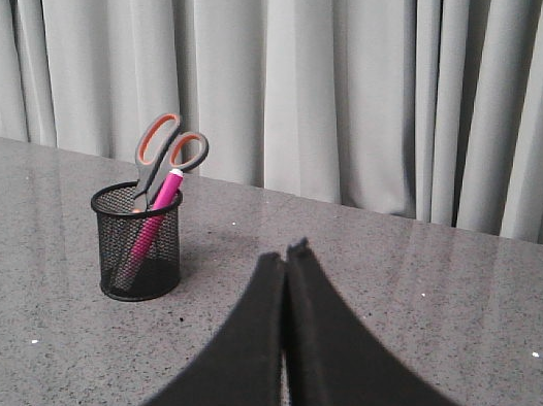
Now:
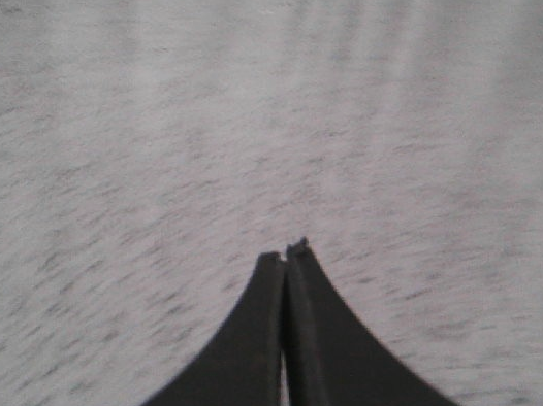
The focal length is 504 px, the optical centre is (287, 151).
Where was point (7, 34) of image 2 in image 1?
[174, 346]
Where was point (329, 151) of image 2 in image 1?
out of view
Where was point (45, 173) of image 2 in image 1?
out of view
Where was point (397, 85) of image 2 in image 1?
out of view
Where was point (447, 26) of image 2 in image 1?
[503, 345]
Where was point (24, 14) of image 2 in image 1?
[184, 324]
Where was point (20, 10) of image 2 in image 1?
[182, 320]
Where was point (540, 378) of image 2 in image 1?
out of view
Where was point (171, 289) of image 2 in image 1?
out of view
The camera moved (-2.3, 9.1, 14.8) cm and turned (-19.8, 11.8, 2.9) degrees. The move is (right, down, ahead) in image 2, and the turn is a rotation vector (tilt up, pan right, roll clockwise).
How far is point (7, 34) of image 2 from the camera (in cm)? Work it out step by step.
Match in image 1: (174, 346)
Lens distortion: small
With the camera's turn undone = (174, 346) rotated by (19.8, -11.8, -2.9) degrees = (76, 177)
Disparity in y = 177 - 34 = 143 px
Pixels from centre = 177 - 151 = 26 px
Depth = (focal length * move down - pixels from centre * move ahead) / disparity = (504 * 9.1 - 26 * 14.8) / 143 = (4586.4 - 384.8) / 143 = 4201.6 / 143 = 29.4 cm
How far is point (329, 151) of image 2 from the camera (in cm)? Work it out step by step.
Match in image 1: out of view, so can't triangulate
Depth ≈ 23.6 cm
